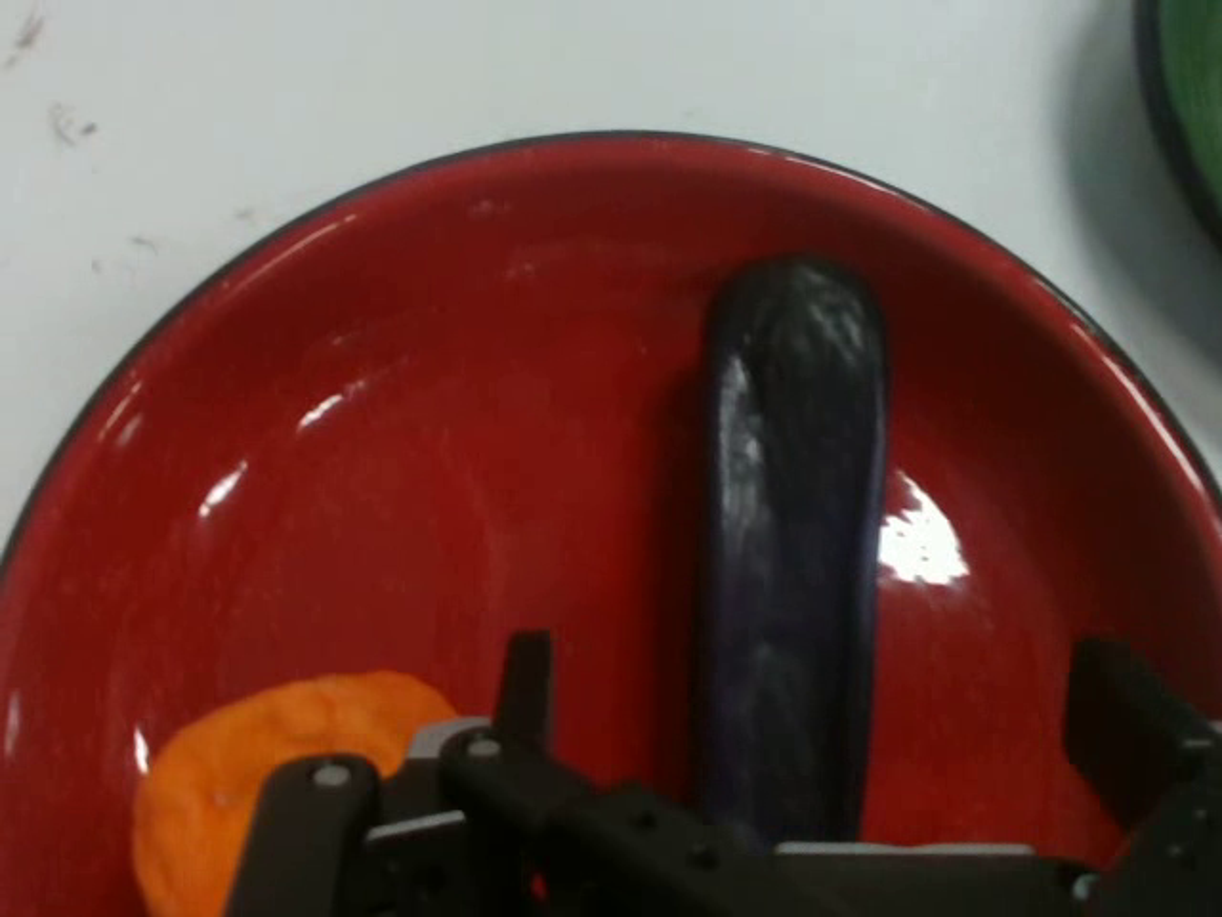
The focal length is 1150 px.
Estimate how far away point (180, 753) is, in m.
0.195
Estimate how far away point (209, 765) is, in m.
0.193
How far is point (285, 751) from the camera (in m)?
0.192
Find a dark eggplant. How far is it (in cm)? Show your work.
Location: (795, 554)
Endpoints: (705, 547), (877, 553)
Span in the image = sqrt((877 - 705)^2 + (553 - 547)^2) = 172 px
Real span ≈ 3.2 cm
Depth = focal length * real span / span in the image = 1150 * 3.2 / 172 = 21.4 cm
